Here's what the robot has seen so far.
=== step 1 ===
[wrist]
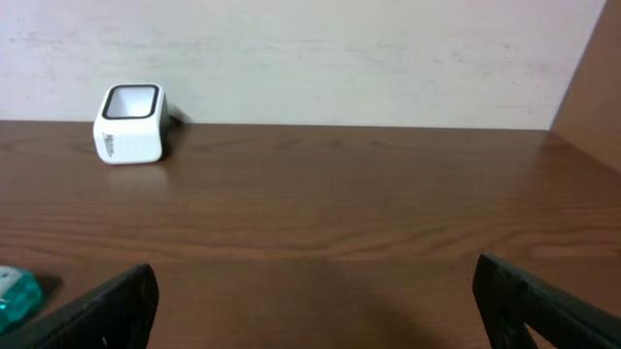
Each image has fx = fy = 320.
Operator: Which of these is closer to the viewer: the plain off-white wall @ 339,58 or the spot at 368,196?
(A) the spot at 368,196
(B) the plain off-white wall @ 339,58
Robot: A
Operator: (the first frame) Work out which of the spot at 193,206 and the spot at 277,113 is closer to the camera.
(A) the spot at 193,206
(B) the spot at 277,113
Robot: A
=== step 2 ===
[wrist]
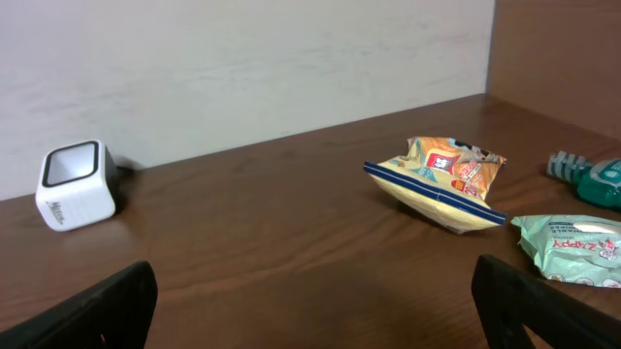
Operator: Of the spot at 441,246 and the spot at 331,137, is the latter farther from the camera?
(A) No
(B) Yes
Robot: B
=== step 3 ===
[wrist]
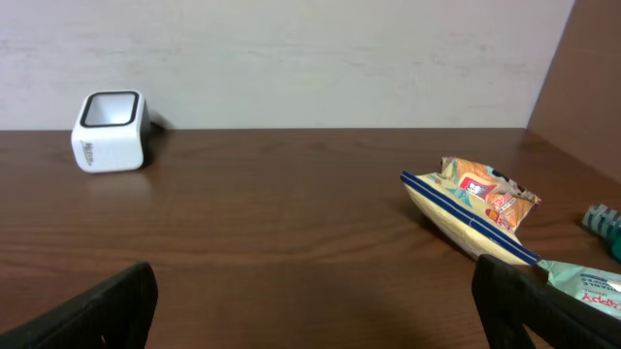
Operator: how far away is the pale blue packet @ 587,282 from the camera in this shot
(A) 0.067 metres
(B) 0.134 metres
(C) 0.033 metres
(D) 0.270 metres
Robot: D
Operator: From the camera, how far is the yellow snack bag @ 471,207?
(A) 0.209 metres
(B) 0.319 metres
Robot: B
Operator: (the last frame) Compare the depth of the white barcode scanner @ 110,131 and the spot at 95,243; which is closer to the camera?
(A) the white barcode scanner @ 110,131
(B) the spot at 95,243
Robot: B
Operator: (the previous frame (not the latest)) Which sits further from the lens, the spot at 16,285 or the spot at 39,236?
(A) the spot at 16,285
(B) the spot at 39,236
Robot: B
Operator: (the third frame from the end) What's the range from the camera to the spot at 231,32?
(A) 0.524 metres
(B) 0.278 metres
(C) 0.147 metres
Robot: A
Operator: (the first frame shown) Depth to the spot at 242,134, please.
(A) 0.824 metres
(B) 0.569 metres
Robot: B
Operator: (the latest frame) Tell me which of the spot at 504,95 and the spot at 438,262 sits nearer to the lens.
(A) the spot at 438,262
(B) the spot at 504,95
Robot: A
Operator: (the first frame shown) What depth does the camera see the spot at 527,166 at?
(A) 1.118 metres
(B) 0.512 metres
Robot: B
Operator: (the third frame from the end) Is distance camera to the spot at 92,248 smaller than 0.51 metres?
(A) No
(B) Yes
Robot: B
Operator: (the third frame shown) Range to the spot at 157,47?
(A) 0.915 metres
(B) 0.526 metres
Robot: B
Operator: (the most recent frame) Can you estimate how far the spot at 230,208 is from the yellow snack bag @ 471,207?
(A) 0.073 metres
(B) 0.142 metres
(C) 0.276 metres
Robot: C
